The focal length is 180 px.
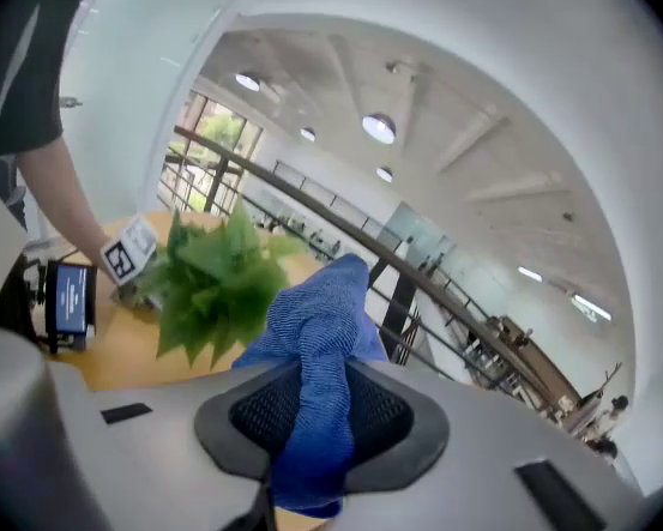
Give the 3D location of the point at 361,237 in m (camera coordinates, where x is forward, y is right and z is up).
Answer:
(0.983, 0.165, 0.152)

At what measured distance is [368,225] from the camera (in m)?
5.885

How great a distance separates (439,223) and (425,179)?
1400mm

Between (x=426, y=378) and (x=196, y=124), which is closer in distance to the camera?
(x=426, y=378)

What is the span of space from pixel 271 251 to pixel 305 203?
35.59 inches

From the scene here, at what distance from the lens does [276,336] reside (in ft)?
0.338

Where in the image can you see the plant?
(218, 283)

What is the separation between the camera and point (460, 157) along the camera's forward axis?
10.682 ft

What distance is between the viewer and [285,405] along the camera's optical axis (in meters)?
0.078

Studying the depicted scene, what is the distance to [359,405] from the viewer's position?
0.263 feet

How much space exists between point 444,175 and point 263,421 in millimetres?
5992

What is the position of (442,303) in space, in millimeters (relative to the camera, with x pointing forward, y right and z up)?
(948, 647, -221)

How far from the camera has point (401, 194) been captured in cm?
505.0

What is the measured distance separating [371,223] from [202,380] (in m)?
6.101

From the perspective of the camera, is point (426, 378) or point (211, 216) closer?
point (426, 378)

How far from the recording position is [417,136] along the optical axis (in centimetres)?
355.6

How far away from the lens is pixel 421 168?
4596 mm

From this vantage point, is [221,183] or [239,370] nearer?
[239,370]

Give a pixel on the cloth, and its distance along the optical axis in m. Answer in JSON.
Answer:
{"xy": [321, 342], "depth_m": 0.096}
